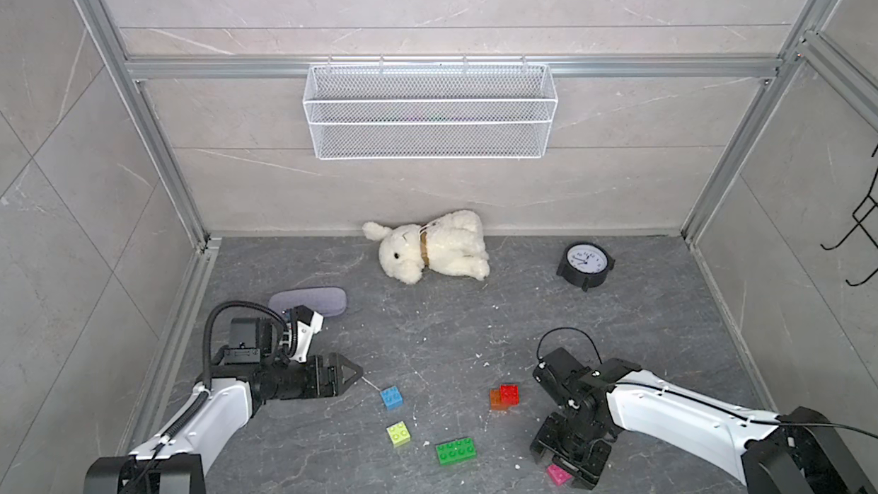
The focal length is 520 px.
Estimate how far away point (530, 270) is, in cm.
116.5
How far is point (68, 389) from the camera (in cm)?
79.9
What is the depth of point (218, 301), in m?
1.115
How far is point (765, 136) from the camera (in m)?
1.027
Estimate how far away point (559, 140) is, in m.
1.060
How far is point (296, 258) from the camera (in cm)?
118.9
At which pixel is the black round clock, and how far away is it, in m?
(584, 265), 1.136 m
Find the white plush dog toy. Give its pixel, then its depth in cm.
(452, 240), 107.7 cm
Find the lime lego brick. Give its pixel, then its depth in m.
(399, 433), 0.901 m
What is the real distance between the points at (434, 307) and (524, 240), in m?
0.292
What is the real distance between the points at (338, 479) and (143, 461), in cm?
45.3
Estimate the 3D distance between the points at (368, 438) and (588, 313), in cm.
52.2
